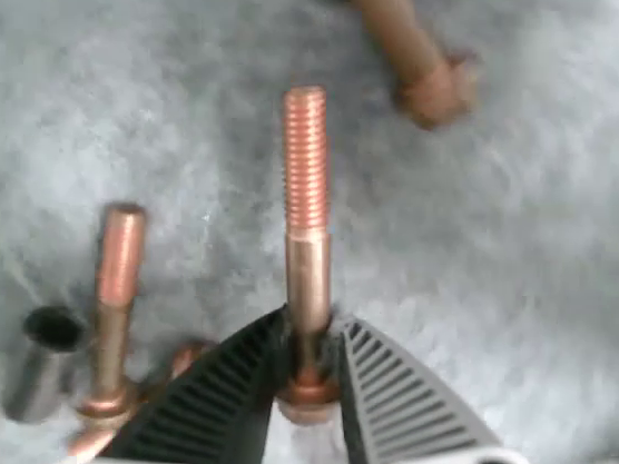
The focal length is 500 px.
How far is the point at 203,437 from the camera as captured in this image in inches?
3.40

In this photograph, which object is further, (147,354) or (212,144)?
(147,354)

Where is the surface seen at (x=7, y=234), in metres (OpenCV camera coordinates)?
(-0.082, 0.001, 0.140)

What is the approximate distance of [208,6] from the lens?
109mm

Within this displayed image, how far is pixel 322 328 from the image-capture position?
0.384 feet

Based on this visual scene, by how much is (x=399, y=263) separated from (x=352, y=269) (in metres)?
0.014

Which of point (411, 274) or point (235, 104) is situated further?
point (411, 274)

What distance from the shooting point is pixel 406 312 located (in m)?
0.157

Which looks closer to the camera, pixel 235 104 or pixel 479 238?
pixel 235 104

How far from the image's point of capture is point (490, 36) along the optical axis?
11.2 cm

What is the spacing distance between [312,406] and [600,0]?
0.110m

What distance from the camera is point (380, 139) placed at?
4.94 inches

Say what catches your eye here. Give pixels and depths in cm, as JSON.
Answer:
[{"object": "copper bolt", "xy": [305, 243], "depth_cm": 10.8}]

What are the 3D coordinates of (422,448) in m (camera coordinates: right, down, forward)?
(0.018, 0.035, 0.080)

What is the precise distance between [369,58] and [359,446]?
8.2 centimetres

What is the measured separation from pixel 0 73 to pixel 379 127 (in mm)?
88

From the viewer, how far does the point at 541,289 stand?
0.152 meters

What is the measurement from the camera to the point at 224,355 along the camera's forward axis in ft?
0.359
